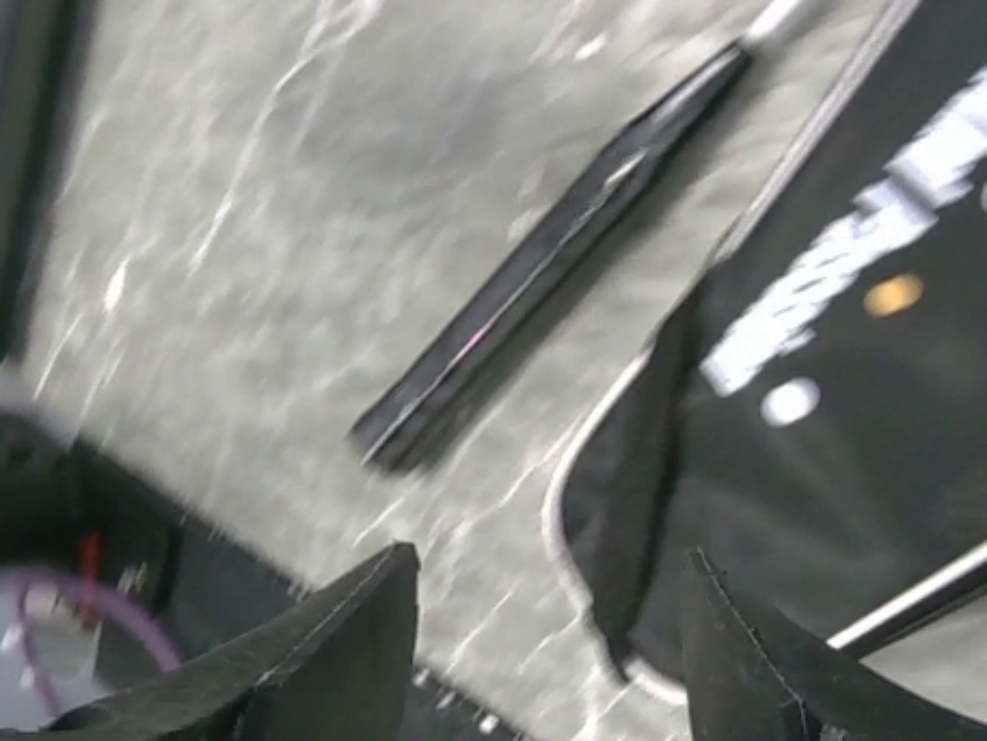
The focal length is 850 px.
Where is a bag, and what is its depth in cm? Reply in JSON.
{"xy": [964, 338], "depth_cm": 21.4}
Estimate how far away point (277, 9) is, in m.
0.402
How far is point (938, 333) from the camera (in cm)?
21.7
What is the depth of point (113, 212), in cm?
47.9
